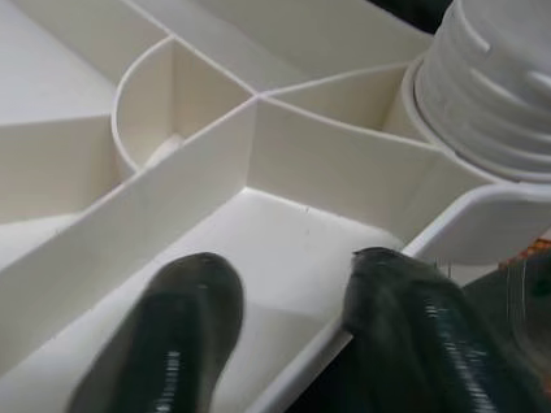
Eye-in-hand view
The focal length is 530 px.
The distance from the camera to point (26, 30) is 7.3 inches.
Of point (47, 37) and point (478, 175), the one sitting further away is point (47, 37).
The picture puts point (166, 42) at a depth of 7.1 inches.
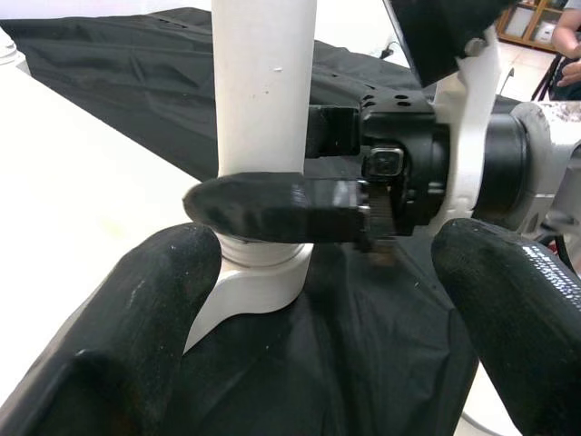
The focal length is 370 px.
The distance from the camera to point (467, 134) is 5.2 inches.
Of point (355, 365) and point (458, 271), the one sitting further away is point (355, 365).
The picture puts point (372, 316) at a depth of 7.9 inches.
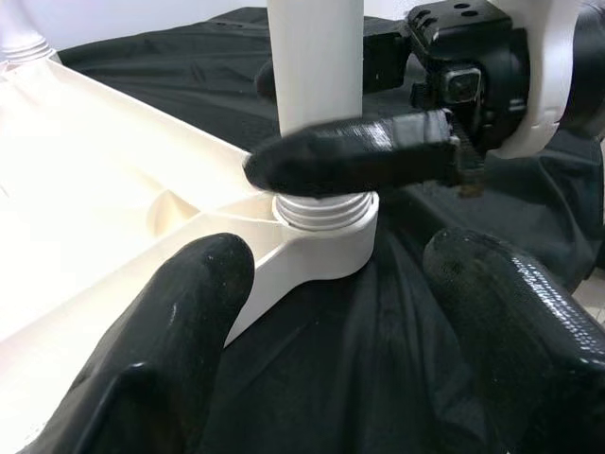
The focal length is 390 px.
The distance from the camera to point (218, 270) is 3.2 inches.
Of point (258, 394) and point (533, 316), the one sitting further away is point (258, 394).
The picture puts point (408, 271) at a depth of 8.1 inches.
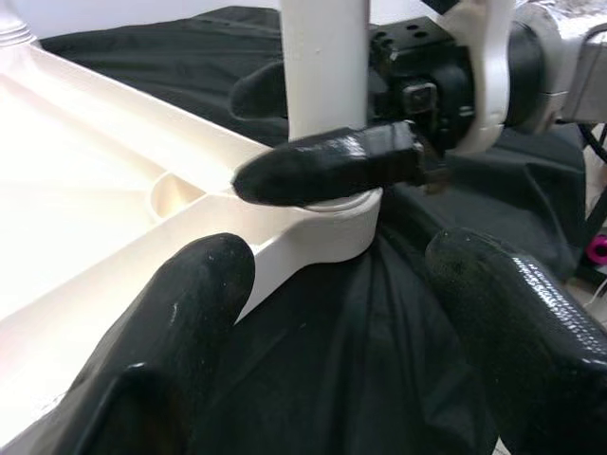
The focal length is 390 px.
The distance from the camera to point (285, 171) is 5.1 inches.
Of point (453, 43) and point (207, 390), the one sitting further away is point (453, 43).
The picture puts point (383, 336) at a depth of 7.0 inches.
